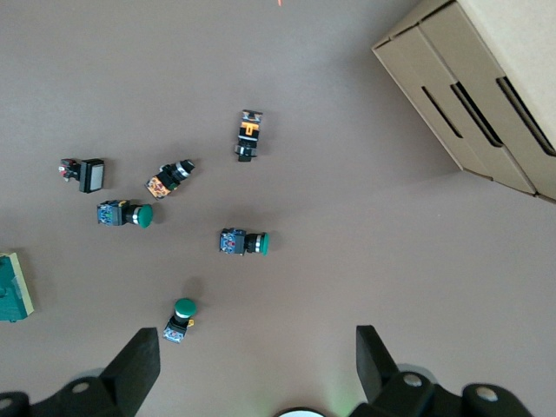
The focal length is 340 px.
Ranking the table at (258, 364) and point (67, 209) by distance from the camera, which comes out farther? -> The table at (258, 364)
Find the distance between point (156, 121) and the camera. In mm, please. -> Approx. 515 mm
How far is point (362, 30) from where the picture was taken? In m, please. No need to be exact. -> Approx. 0.48 m
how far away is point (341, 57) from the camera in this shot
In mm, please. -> Approx. 488 mm
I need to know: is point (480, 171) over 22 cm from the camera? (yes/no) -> Yes
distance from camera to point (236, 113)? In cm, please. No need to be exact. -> Approx. 51 cm
